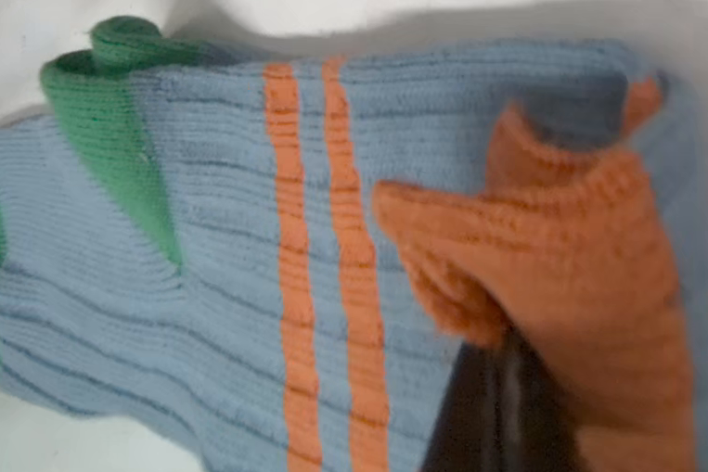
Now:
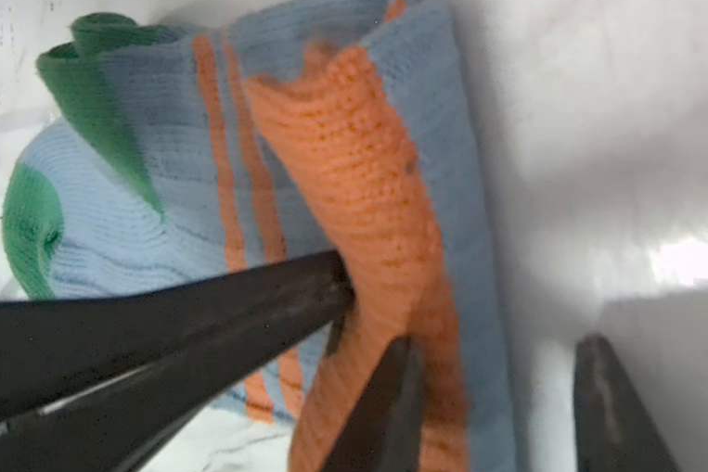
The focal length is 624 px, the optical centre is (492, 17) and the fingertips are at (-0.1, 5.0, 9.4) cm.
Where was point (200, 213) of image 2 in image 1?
[245, 274]
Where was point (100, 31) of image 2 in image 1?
[130, 45]
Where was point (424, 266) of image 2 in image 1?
[672, 413]
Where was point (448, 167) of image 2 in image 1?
out of view
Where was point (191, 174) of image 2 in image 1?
[236, 226]
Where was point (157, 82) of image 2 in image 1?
[203, 113]
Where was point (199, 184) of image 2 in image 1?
[248, 240]
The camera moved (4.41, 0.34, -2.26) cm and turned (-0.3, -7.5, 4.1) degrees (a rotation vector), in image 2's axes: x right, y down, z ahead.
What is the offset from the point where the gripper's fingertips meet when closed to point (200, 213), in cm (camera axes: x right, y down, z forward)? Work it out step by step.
In image 1: (245, 274)
Lens distortion: small
Without the rotation = (245, 274) rotated by (0.3, 7.5, -4.1) degrees = (353, 274)
Parallax in x = 353 − 200 = 153 px
Pixels from centre = 353 − 492 = -139 px
Depth = (focal length × move right − pixels from centre × move ahead) / parallax = (624 × 4.41 − (-139) × (-2.26)) / 153 = (2751.84 − 314.14) / 153 = 2437.7 / 153 = 15.9 cm
Right of the camera ≈ -7.4 cm
Down from the camera ≈ 4.7 cm
Offset = (right, down, depth) − fingertips = (-7.4, 4.7, 15.9) − (-0.1, 5.0, 9.4) = (-7.3, -0.3, 6.5) cm
Between the fingers? no
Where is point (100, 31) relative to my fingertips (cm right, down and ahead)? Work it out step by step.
In image 1: (130, 45)
Lens distortion: small
Without the rotation = (130, 45) rotated by (0.3, 7.5, -4.1) degrees = (235, 61)
Parallax in x = 235 − 100 = 135 px
Pixels from centre = 235 − 492 = -257 px
Depth = (focal length × move right − pixels from centre × move ahead) / parallax = (624 × 4.41 − (-257) × (-2.26)) / 135 = (2751.84 − 580.82) / 135 = 2171.02 / 135 = 16.1 cm
Right of the camera = (x − centre x) × depth / focal length = (100 − 492) × 16.1 / 624 = -10.1 cm
Down from the camera = (y − centre y) × depth / focal length = (31 − 17) × 16.1 / 624 = 0.4 cm
Offset = (right, down, depth) − fingertips = (-10.1, 0.4, 16.1) − (-0.1, 5.0, 9.4) = (-10.0, -4.6, 6.7) cm
Between the fingers? no
